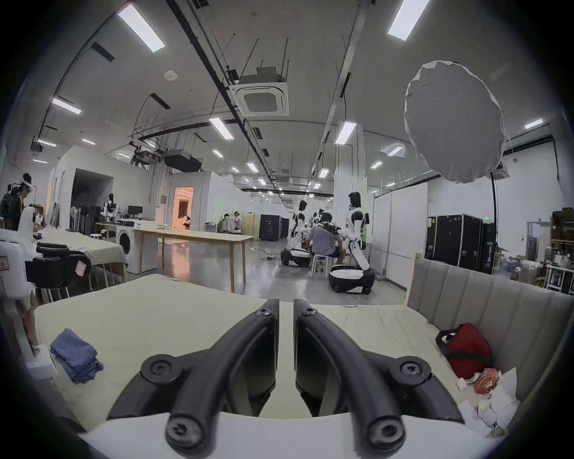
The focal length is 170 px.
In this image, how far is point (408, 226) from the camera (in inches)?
94.86

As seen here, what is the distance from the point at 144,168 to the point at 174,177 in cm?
157.6

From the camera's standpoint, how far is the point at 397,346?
20.55 inches

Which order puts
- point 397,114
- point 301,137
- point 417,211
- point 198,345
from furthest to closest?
1. point 301,137
2. point 397,114
3. point 417,211
4. point 198,345

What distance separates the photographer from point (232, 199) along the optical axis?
816.3 cm

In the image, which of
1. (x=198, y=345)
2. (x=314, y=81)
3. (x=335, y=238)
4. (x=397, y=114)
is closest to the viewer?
(x=198, y=345)

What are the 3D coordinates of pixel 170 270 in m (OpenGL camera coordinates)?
(-2.126, -0.748, -2.564)

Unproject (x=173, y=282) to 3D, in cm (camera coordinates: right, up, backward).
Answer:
(-85.4, -39.8, -105.8)

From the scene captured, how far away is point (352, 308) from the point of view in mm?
966

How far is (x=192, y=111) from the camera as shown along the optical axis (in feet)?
15.812

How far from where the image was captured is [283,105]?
2.722m

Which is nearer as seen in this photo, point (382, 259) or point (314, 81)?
point (382, 259)

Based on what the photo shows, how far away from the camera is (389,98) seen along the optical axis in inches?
138.03

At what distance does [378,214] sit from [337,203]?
2418mm

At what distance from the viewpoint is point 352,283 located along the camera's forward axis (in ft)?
7.401

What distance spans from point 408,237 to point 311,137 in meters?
6.304

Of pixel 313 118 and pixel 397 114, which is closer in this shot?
pixel 397 114

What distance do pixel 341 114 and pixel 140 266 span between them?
7.077 m

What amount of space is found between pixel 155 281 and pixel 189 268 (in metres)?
2.273

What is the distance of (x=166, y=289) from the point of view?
3.023ft

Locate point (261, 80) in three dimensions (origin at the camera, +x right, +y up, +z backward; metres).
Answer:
(-0.429, 2.533, -2.131)

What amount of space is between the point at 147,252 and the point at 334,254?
3.293 meters

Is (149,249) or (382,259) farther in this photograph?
(382,259)
